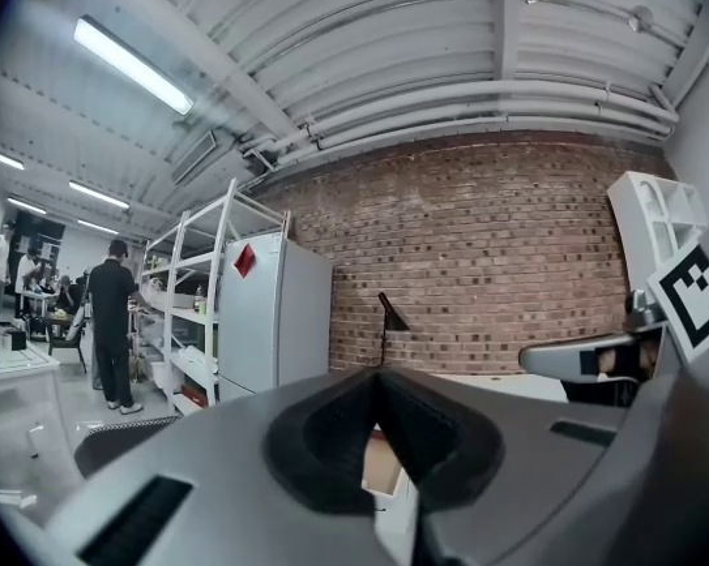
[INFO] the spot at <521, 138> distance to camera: 100.6 cm
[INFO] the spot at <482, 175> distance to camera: 113.1 cm
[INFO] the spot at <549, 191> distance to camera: 90.9 cm
